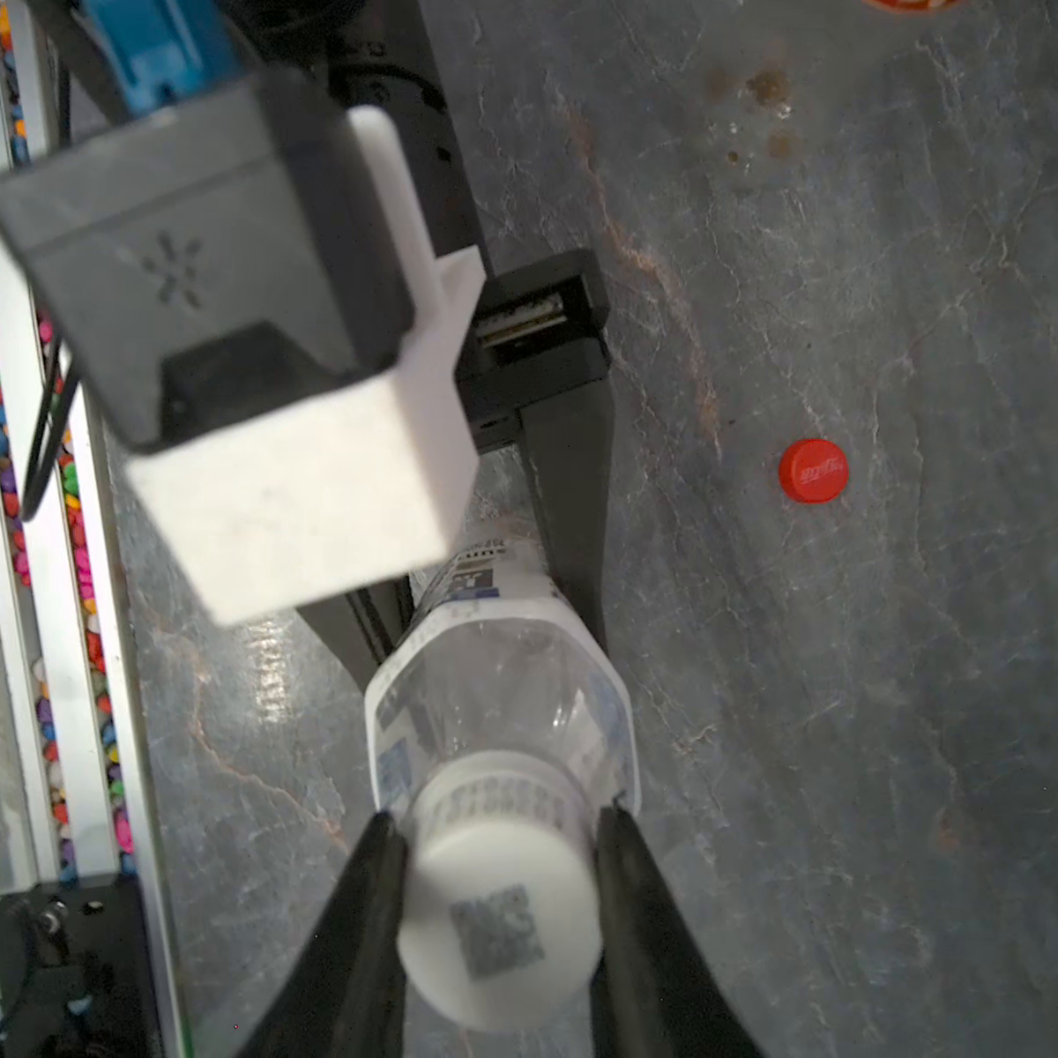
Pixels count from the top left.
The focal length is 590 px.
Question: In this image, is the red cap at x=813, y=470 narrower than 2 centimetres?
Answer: no

